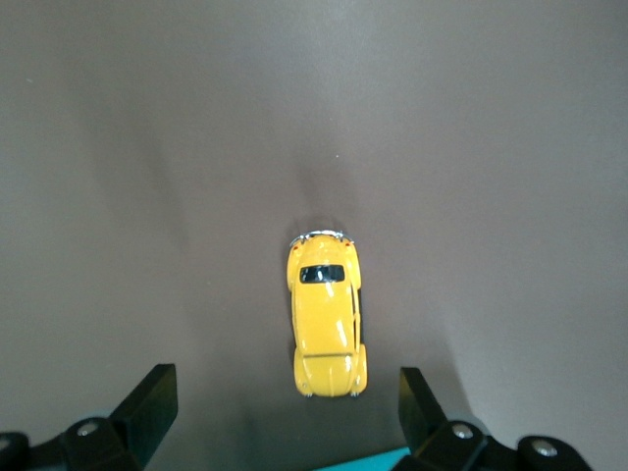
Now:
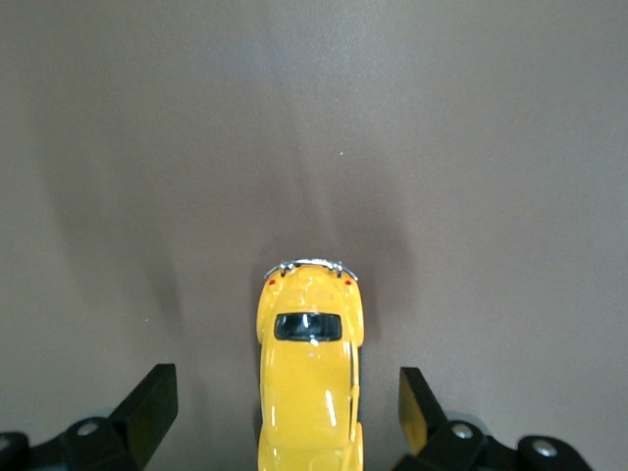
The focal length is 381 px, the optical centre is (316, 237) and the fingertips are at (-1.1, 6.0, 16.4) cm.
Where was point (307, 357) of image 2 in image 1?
[322, 294]
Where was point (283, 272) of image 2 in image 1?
[302, 241]
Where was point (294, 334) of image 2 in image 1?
[313, 279]
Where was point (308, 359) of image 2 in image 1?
[323, 295]
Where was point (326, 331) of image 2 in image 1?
[334, 275]
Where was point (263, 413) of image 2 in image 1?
[295, 337]
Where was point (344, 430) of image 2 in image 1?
[351, 341]
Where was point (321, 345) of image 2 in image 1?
[331, 285]
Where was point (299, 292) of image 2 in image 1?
[315, 252]
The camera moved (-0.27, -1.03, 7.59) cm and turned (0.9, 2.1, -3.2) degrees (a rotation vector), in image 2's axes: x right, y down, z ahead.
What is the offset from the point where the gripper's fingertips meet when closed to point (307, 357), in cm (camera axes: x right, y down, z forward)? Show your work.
In image 1: (322, 294)
Lens distortion: small
With the camera's turn undone = (322, 294) rotated by (-0.9, -2.1, 3.2) degrees = (305, 300)
Parallax in y = 300 - 357 = -57 px
Pixels from centre = 300 - 237 = 63 px
Depth = (focal length · move down - pixels from centre · move ahead) / parallax = (381 · (-1.03) - 63 · 7.59) / (-57) = (-392.43 - 478.17) / (-57) = -870.6 / (-57) = 15.3 cm
Right of the camera = (x - centre x) · depth / focal length = (307 - 316) · 15.3 / 381 = -0.4 cm
Down from the camera = (y - centre y) · depth / focal length = (357 - 237) · 15.3 / 381 = 4.8 cm
Offset = (right, down, depth) - fingertips = (-0.4, 4.8, 15.3) - (-1.1, 6.0, 16.4) = (0.7, -1.2, -1.1) cm
Would the fingertips close on that exact spot? maybe
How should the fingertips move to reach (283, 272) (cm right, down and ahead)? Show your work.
In image 1: (302, 241)
Lens distortion: small
With the camera's turn undone = (302, 241) rotated by (-0.9, -2.1, 3.2) degrees = (288, 246)
Parallax in y = 246 - 272 = -26 px
Pixels from centre = 246 - 237 = 9 px
Depth = (focal length · move down - pixels from centre · move ahead) / parallax = (381 · (-1.03) - 9 · 7.59) / (-26) = (-392.43 - 68.31) / (-26) = -460.74 / (-26) = 17.7 cm
Right of the camera = (x - centre x) · depth / focal length = (283 - 316) · 17.7 / 381 = -1.5 cm
Down from the camera = (y - centre y) · depth / focal length = (272 - 237) · 17.7 / 381 = 1.6 cm
Offset = (right, down, depth) - fingertips = (-1.5, 1.6, 17.7) - (-1.1, 6.0, 16.4) = (-0.4, -4.4, 1.3) cm
Would the fingertips close on that exact spot? no
